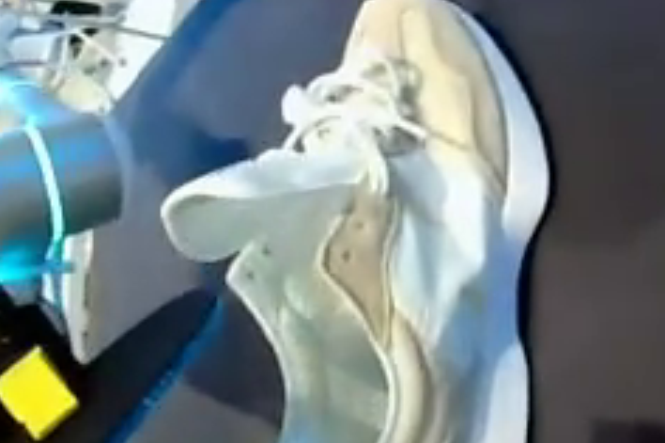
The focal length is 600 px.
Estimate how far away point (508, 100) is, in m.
0.265
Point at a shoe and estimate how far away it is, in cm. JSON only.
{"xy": [364, 229], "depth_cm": 23.2}
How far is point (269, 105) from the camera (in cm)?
51.8
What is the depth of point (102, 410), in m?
0.194
